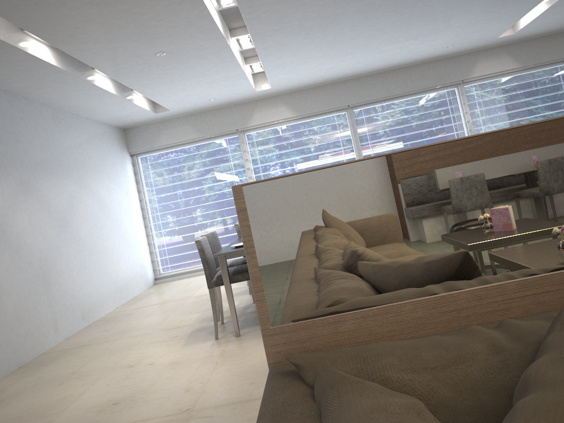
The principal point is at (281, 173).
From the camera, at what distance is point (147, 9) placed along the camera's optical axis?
3571mm

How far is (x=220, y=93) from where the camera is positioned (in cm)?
670

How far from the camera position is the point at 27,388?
3441 mm

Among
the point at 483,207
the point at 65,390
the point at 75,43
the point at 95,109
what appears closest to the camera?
the point at 483,207

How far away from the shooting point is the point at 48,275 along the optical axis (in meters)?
4.81

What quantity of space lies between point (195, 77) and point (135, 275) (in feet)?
10.2

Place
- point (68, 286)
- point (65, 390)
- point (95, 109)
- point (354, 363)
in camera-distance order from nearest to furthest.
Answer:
point (354, 363)
point (65, 390)
point (68, 286)
point (95, 109)

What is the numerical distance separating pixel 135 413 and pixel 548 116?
7256 mm

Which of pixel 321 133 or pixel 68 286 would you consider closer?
pixel 68 286

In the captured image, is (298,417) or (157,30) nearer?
(298,417)

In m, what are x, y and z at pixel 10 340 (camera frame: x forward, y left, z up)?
(4.07, 2.26, -1.40)

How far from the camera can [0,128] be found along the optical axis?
454cm

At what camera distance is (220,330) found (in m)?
3.92

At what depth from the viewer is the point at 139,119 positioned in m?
7.27

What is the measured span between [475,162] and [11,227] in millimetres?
4424

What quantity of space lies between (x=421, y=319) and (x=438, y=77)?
697cm

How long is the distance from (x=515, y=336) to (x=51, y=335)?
15.7ft

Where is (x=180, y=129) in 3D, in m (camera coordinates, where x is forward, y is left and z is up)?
(7.68, 1.59, 0.69)

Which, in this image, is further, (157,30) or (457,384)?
(157,30)

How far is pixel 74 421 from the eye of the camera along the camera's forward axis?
103 inches

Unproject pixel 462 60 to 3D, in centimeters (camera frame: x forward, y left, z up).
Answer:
(744, -277, 173)

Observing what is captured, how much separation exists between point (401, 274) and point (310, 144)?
669 cm

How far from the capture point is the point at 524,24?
6.50 m
